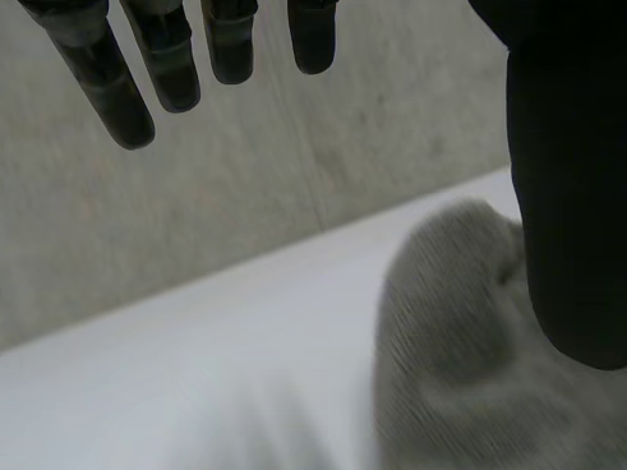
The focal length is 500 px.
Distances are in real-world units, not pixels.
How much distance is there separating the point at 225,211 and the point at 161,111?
15.9cm

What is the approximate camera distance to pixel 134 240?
70.3 cm

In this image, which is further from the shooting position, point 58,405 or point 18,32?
point 18,32

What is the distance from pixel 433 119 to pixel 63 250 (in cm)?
57.8

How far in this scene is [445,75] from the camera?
791 mm

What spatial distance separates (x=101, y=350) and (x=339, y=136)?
0.44 m

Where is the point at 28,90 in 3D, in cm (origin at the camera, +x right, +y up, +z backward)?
(-35.2, 17.9, -63.6)

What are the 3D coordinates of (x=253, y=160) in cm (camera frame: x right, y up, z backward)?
(-8.6, 10.7, -73.0)

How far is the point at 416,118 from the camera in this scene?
791 millimetres

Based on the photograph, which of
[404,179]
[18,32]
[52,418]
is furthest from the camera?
[404,179]

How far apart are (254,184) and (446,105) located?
1.088ft

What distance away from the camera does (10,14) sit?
61.7 cm

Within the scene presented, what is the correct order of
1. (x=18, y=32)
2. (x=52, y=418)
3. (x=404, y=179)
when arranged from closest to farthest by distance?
1. (x=52, y=418)
2. (x=18, y=32)
3. (x=404, y=179)

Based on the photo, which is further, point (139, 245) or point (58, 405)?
point (139, 245)

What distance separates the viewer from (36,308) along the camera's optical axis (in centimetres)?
68.3

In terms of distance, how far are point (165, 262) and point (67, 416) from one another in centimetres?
30.5

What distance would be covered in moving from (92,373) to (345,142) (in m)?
0.47

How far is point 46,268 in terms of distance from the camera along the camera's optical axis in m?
0.68

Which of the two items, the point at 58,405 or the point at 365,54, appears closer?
the point at 58,405

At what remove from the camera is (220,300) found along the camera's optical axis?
0.62 m

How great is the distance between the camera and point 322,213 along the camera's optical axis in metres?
0.78

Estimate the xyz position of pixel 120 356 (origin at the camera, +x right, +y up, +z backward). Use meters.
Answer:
(-0.209, -0.132, -0.542)

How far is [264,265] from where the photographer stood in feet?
2.33
